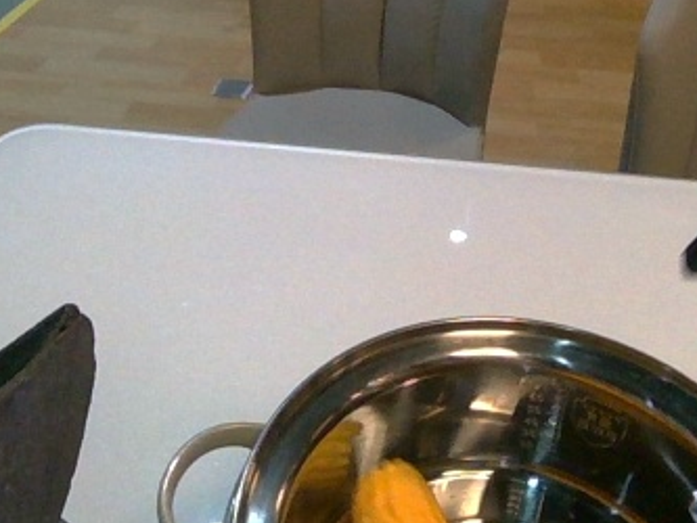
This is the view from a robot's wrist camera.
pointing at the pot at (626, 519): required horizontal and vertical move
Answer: Right 4.8 in, down 11.1 in
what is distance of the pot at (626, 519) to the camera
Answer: Approximately 16.0 in
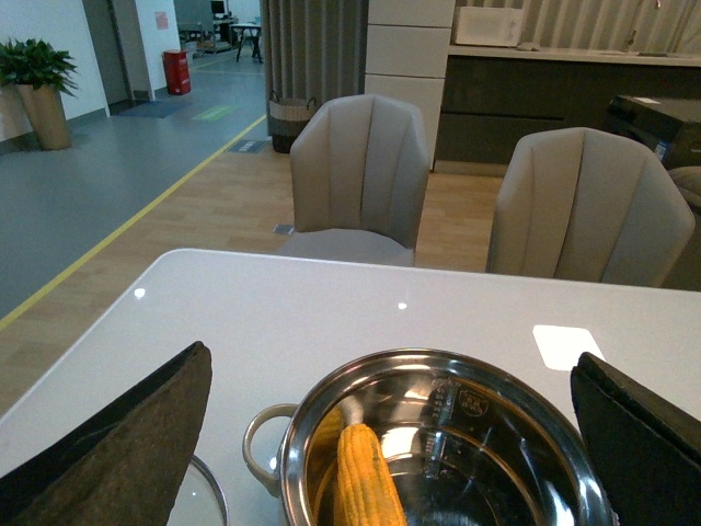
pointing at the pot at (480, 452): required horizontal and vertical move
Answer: Right 4.5 in, down 11.2 in
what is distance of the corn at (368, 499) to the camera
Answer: Approximately 11.7 in
